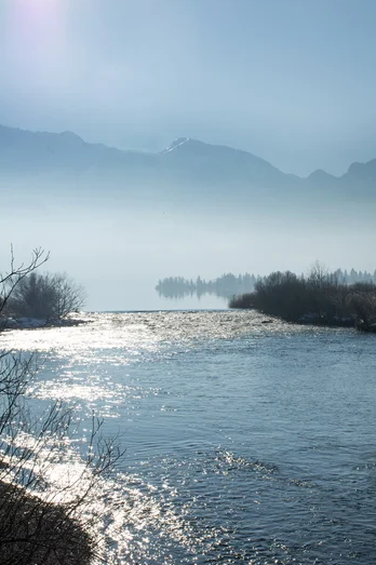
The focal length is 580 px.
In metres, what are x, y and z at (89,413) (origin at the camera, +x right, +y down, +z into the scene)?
(-3.49, 4.63, 20.47)

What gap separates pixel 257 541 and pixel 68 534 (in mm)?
4605

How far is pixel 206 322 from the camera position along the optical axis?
66.3 metres

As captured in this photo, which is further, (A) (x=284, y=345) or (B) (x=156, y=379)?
(A) (x=284, y=345)

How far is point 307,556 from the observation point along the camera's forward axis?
31.8ft

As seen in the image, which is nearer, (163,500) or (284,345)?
(163,500)

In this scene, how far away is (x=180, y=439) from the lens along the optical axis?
17.0 metres

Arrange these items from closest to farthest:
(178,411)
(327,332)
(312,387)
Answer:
(178,411) < (312,387) < (327,332)

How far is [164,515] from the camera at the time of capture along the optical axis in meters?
11.5

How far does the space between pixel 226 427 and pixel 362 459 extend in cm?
482

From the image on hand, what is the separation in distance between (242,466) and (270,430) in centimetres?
365

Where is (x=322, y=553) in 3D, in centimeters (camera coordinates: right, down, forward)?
(229, 462, 980)

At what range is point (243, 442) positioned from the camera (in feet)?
53.9

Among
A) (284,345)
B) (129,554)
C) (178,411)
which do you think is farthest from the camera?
(284,345)

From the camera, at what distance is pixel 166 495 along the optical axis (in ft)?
41.1

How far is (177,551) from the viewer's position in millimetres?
9934

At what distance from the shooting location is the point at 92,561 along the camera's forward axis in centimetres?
931

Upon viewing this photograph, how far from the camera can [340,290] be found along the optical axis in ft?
235

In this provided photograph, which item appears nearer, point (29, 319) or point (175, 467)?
point (175, 467)

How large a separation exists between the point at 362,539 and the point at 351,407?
11172mm

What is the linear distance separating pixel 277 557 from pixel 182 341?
35.4 m

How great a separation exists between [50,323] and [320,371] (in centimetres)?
4340

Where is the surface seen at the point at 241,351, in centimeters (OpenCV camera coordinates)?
(353, 458, 3814)
